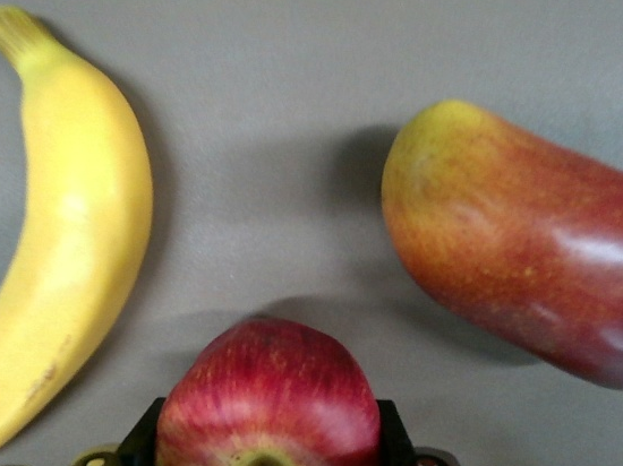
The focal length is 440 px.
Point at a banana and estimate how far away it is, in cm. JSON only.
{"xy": [67, 284], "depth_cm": 14.3}
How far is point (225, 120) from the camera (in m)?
0.168
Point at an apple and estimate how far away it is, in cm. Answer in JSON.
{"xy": [269, 425], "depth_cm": 11.5}
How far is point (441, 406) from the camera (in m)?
0.188
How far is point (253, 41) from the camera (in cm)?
16.3
